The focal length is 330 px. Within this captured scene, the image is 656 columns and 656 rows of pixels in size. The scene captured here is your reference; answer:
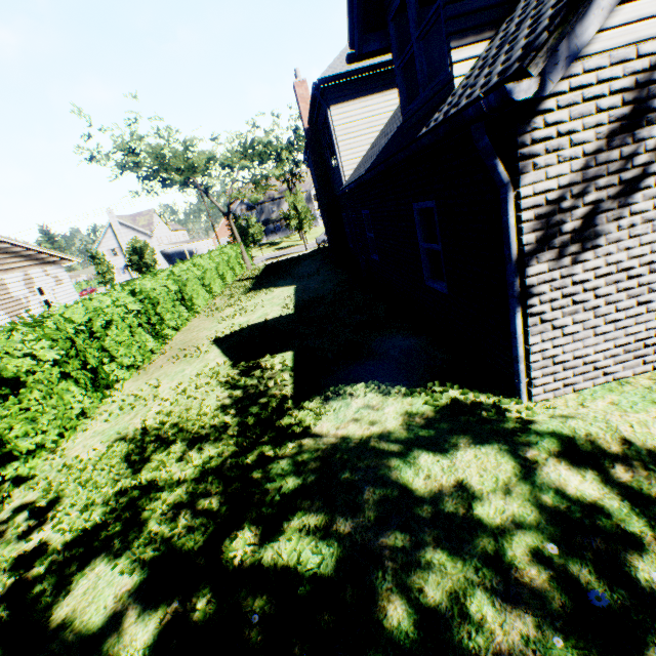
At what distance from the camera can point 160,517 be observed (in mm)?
3922

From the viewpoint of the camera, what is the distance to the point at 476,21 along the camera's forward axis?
4020 mm

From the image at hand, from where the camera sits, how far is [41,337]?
7199 mm

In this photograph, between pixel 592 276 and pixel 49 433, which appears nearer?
pixel 592 276

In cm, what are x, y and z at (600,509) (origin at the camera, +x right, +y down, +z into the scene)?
(213, 142, 257)

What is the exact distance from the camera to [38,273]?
1939cm

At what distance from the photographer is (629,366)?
404cm

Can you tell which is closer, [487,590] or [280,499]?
[487,590]

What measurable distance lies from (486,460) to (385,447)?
1.04 metres

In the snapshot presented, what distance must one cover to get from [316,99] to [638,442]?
45.1 ft

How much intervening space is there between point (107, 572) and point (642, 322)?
6.50 m

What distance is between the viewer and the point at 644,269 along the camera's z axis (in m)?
3.65

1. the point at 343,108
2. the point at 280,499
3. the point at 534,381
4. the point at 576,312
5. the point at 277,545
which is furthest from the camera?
the point at 343,108

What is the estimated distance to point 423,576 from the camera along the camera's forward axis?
239 centimetres

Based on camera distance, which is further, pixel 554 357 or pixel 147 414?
pixel 147 414

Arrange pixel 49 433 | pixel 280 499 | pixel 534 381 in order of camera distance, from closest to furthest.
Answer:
pixel 280 499 < pixel 534 381 < pixel 49 433

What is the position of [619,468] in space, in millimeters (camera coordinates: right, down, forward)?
(2499, 1208, 2811)

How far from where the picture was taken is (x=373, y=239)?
1124cm

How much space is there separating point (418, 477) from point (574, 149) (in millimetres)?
3507

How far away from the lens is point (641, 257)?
3.61 metres

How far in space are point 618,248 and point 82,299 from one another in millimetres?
13343

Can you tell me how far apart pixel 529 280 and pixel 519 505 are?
7.39 ft

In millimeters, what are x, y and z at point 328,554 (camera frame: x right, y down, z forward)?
(4, 1904, 2764)
